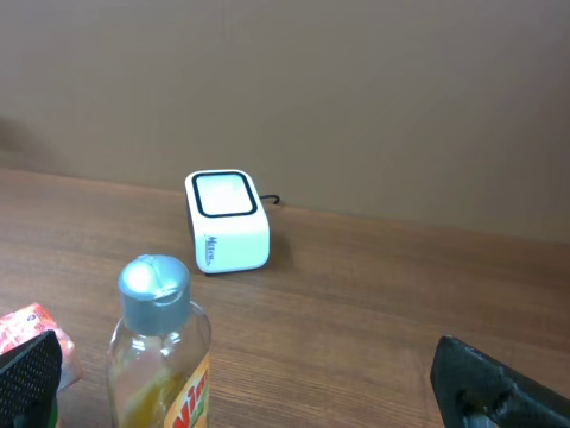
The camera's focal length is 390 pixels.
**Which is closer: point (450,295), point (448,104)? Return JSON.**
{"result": "point (450,295)"}

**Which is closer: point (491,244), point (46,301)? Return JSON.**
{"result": "point (46,301)"}

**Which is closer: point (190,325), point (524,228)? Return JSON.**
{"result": "point (190,325)"}

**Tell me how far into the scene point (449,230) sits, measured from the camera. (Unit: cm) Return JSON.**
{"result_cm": 61.6}

